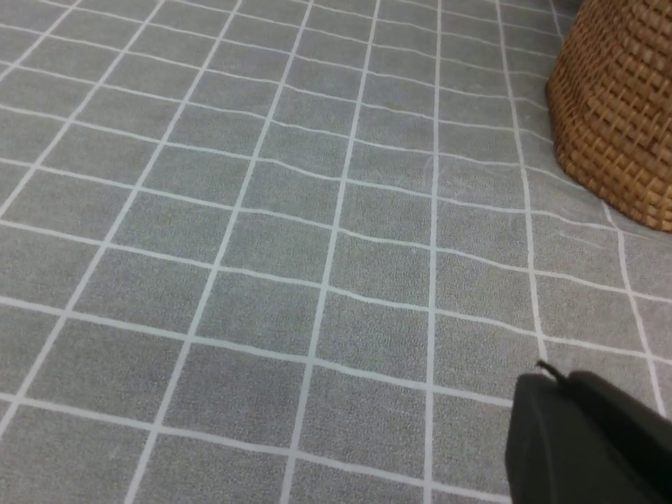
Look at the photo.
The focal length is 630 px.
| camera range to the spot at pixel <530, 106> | 42.1 cm |
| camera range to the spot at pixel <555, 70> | 42.4 cm |
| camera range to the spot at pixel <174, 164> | 32.0 cm |
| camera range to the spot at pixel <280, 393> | 23.7 cm |
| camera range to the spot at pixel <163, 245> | 28.0 cm |
